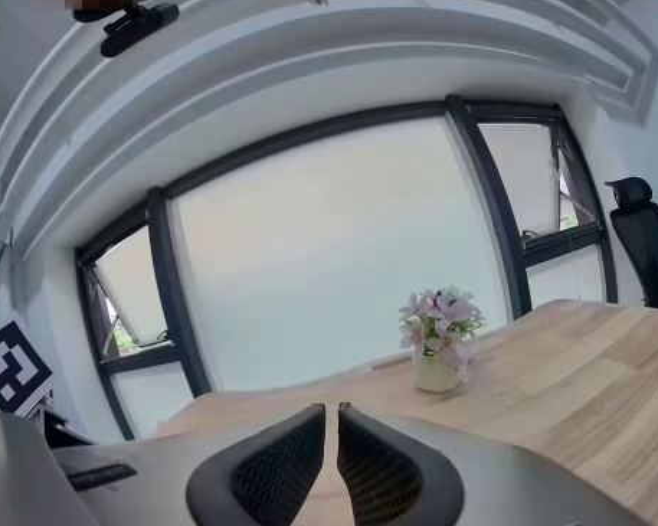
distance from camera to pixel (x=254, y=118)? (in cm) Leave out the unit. 84.2
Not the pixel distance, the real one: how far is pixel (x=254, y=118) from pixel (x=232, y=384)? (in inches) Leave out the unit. 49.4
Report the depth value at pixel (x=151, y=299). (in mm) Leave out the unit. 1108
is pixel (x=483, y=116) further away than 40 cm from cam yes
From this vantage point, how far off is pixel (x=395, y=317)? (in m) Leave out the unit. 0.919
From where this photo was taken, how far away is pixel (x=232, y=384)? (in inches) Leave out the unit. 37.5
